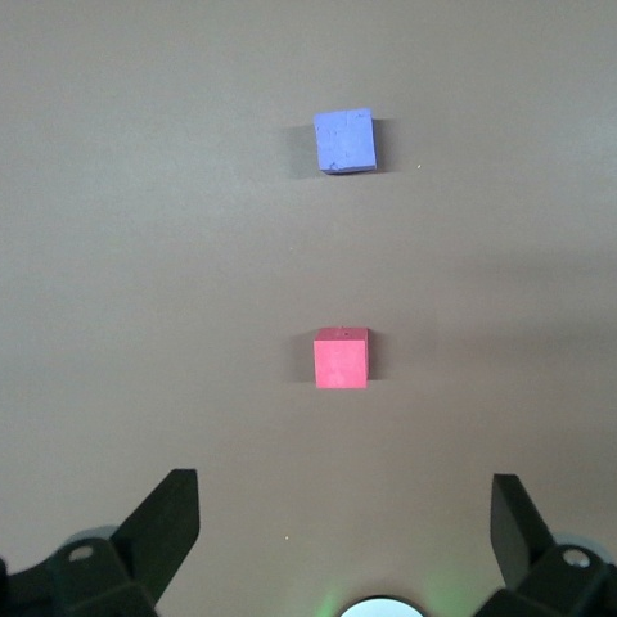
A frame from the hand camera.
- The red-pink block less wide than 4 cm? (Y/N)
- N
